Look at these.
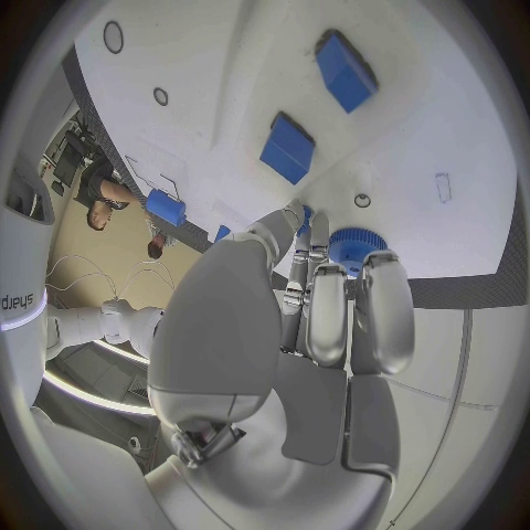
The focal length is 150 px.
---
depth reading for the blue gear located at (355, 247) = 4.3 inches
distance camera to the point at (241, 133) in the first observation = 2.8 inches
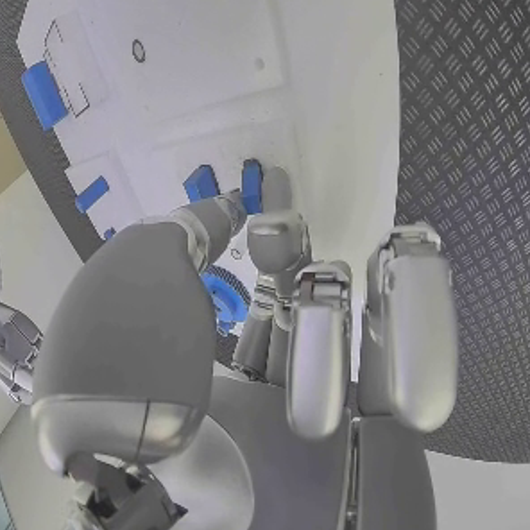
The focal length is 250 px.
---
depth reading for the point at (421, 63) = 3.1 inches
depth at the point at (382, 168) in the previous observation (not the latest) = 2.3 inches
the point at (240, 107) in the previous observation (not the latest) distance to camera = 2.4 inches
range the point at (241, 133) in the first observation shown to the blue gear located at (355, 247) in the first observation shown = 4.2 inches
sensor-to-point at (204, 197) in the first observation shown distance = 6.6 inches
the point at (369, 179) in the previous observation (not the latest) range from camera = 2.7 inches
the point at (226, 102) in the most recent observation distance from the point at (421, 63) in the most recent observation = 3.8 inches
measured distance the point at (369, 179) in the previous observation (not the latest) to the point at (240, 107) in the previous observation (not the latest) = 3.1 inches
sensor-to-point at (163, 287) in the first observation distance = 71.3 inches
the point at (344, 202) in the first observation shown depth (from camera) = 3.6 inches
